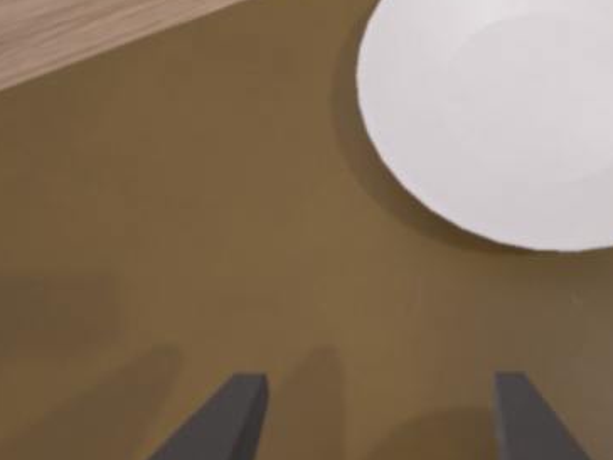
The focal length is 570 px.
When you look at this picture and think about how far things are from the camera, which would you say is nearer, the spot at [435, 408] or the spot at [123, 288]?
Should be the spot at [435, 408].
For this image, determine the depth of the plate located at [553, 86]. [cm]
21 cm.
depth of the spot at [7, 224]
[cm]
Around 26 cm.
Which is the more distant of the spot at [480, 184] and the spot at [125, 32]?
The spot at [125, 32] lies farther out.
Let me know the depth of the spot at [583, 113]. [cm]
20 cm, roughly.
